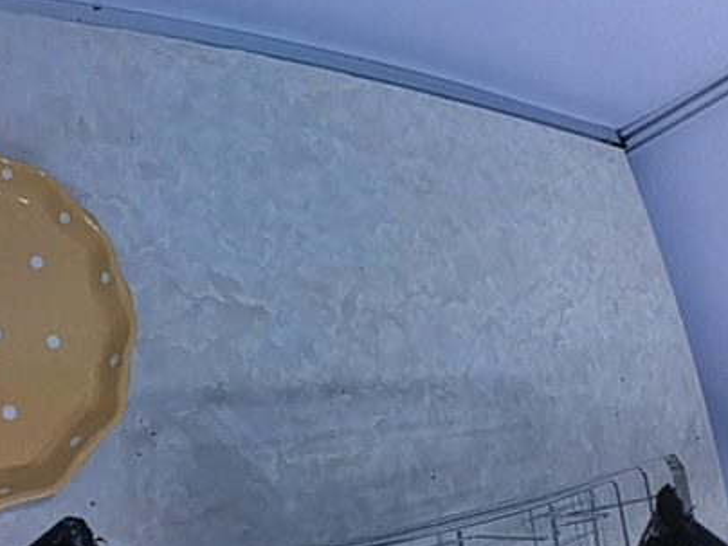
Work out how far pixel x=62, y=13 is from the camera's viewpoint. Give it in mm. Tell me briefly. Depth: 411 mm.
Pixel x=518, y=453 to pixel x=705, y=132, how far? Give it in mm. Tell me briefly. My estimate is 611 mm.
Verify: pixel x=316, y=100 has smaller depth from the camera than pixel x=287, y=440. Reply YES or NO. NO.
Which one's further back, pixel x=705, y=132 or pixel x=518, y=453? Tell me briefly. pixel x=705, y=132
Between pixel x=413, y=263 and pixel x=673, y=451, which is nearer the lens? Tell me briefly. It looks like pixel x=413, y=263 is nearer.
